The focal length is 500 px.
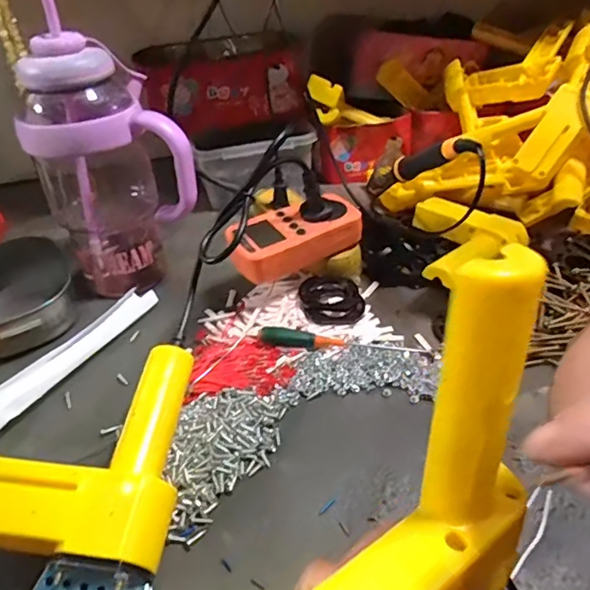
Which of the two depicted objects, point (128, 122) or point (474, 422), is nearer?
point (474, 422)

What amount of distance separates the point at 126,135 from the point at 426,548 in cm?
41.0

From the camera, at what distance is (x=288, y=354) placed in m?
0.439

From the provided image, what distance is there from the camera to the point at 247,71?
70.0 cm

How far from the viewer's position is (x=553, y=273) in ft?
1.604

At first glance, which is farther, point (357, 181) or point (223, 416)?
point (357, 181)

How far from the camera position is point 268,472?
360 mm

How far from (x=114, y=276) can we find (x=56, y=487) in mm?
278

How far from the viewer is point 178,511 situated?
0.337m

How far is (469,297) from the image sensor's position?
144 mm

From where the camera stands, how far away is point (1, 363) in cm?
47.7

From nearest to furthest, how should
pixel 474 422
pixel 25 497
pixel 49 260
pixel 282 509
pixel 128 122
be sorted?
pixel 474 422 → pixel 25 497 → pixel 282 509 → pixel 128 122 → pixel 49 260

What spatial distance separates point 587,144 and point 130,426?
58.5 centimetres

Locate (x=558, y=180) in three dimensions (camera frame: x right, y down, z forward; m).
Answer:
(0.306, -0.132, 0.585)

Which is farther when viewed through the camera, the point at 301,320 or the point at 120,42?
the point at 120,42

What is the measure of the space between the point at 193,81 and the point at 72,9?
0.217 meters

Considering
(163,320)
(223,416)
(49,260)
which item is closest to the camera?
(223,416)

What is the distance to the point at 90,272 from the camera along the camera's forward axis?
52.3cm

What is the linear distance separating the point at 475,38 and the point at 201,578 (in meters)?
0.737

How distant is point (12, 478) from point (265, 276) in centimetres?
24.9

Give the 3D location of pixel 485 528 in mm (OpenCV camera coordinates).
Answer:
(68, 83, 180)

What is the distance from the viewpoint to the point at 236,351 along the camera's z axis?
44.5 centimetres

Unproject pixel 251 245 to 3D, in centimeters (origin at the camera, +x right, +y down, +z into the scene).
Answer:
(-4.0, -4.5, 46.3)
